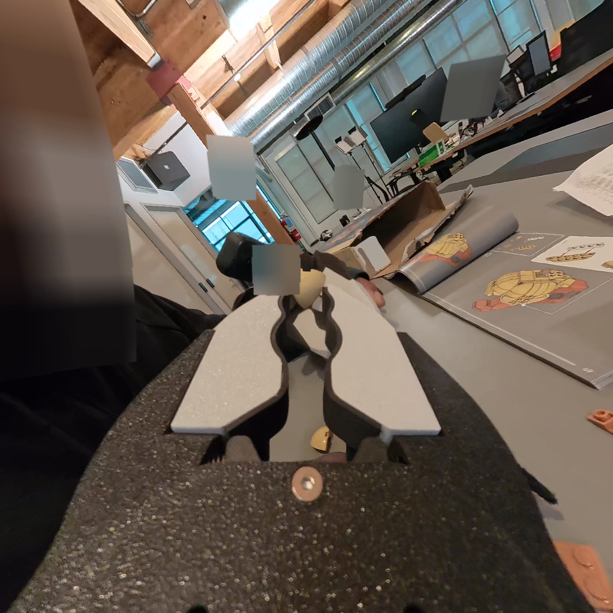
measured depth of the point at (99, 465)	5.5 centimetres
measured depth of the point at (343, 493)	4.8 centimetres
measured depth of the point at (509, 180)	46.1 centimetres
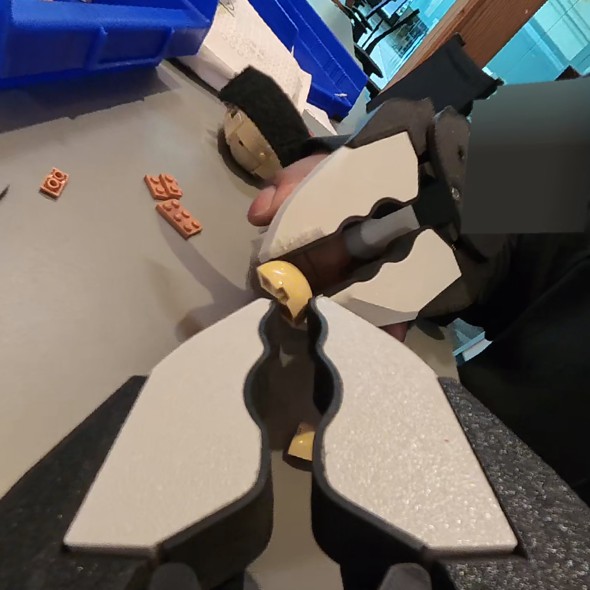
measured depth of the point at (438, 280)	18.9 centimetres
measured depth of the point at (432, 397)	8.7 centimetres
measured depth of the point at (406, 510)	6.4 centimetres
